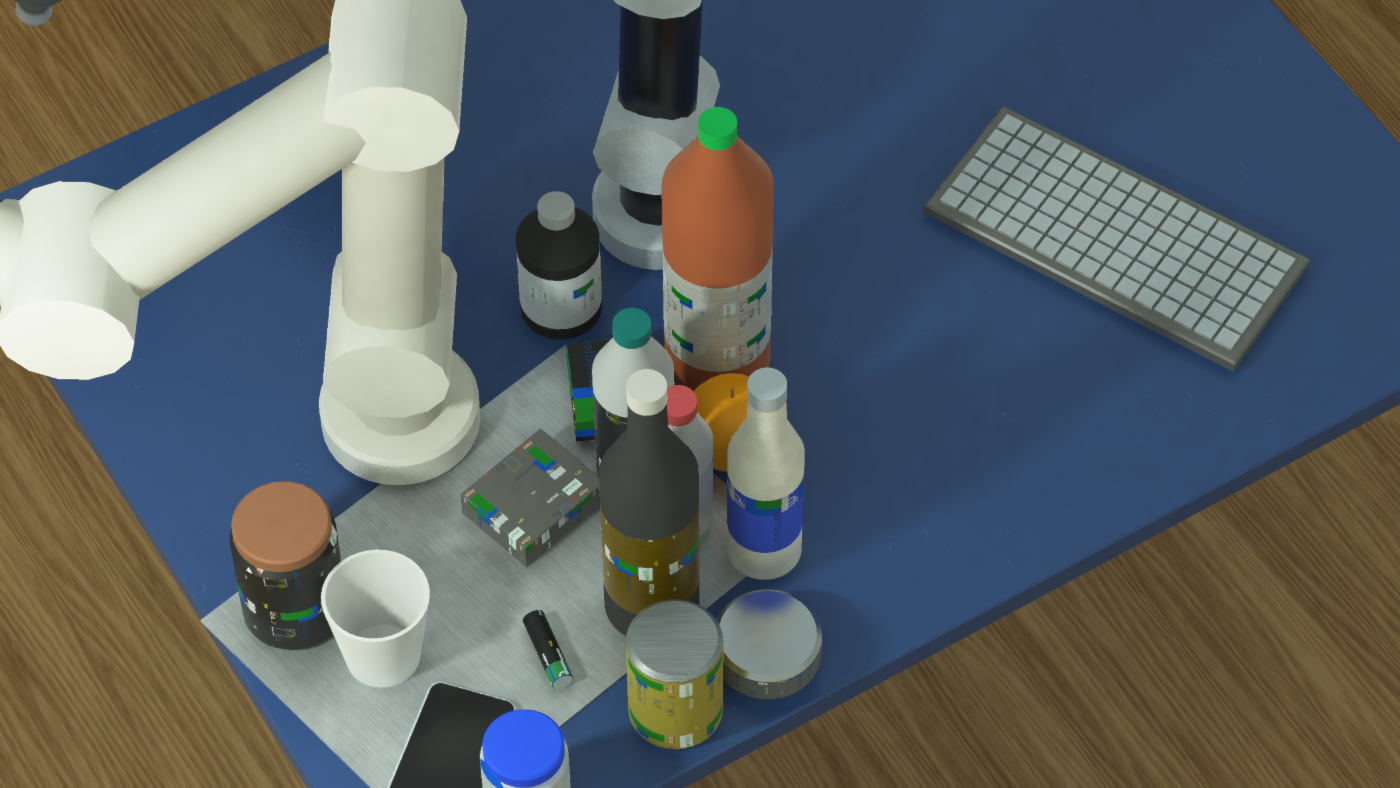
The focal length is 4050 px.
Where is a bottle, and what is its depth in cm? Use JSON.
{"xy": [559, 268], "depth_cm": 329.2}
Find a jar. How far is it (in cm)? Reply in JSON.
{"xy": [524, 752], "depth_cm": 303.6}
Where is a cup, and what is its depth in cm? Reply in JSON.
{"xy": [377, 614], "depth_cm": 319.7}
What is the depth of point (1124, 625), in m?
4.130
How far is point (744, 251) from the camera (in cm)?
317.8
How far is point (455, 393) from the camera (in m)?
3.295
